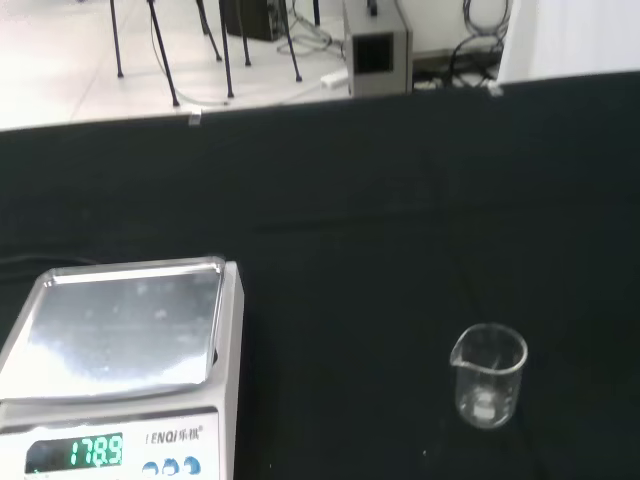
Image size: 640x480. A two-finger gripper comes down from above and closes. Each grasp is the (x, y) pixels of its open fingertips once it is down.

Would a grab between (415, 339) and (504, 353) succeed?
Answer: No

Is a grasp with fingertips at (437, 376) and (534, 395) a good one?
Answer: Yes

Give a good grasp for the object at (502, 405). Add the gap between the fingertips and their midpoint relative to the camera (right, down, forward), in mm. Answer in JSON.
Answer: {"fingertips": [[439, 359], [536, 379]], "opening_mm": 77, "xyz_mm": [135, 106, 506]}

